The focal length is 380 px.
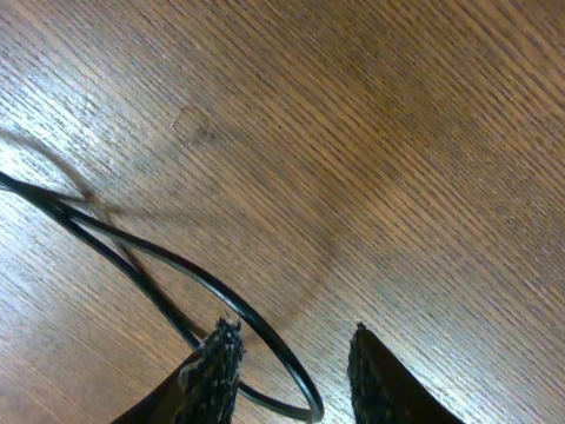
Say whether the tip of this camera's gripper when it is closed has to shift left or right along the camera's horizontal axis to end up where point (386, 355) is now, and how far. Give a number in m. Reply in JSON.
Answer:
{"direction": "right", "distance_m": 0.017}

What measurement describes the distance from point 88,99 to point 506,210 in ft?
0.455

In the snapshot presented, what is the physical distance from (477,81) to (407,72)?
0.77 inches

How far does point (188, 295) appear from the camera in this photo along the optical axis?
0.143 m

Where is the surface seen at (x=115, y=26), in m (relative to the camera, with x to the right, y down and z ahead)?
(-0.052, -0.058, 0.122)

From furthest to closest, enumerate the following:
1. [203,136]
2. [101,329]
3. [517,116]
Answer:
[101,329]
[203,136]
[517,116]

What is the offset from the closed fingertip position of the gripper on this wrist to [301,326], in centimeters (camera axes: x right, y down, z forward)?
(0.3, 0.7, 4.2)

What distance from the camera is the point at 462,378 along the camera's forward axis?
5.10 inches

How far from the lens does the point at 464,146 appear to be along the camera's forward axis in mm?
110

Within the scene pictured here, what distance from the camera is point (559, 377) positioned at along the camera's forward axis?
122mm

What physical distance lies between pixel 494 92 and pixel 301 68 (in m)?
0.056

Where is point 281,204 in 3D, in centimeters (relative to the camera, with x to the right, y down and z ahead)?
(0.0, -0.3, 12.6)

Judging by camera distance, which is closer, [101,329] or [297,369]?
[297,369]

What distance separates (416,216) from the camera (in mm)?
118

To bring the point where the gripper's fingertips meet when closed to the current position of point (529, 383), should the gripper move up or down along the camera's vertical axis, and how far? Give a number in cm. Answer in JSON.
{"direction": "down", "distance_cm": 2.5}

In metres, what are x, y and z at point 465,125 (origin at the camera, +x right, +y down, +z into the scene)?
(0.053, -0.025, 0.108)

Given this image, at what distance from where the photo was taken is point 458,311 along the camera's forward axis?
123mm

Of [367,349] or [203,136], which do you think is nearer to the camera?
[367,349]

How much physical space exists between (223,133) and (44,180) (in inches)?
2.79

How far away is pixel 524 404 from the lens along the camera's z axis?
0.127m

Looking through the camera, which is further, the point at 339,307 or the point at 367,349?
the point at 339,307

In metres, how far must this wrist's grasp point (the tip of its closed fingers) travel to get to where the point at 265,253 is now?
0.043

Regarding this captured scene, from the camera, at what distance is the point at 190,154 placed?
12.8cm

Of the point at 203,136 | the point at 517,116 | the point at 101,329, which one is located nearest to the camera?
the point at 517,116

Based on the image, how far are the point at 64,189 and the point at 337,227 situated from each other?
0.099 meters

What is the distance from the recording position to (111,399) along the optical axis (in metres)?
0.164

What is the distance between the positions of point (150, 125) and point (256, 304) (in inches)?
2.80
